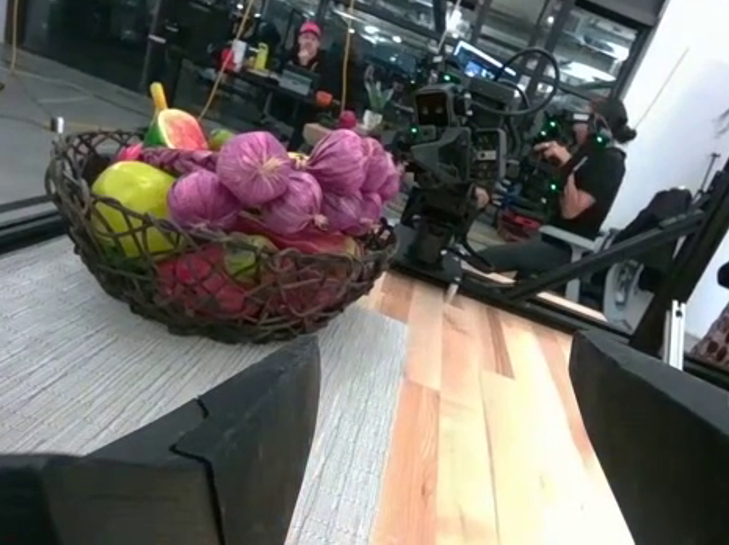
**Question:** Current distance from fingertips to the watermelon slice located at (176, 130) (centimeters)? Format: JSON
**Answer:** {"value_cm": 41.6}

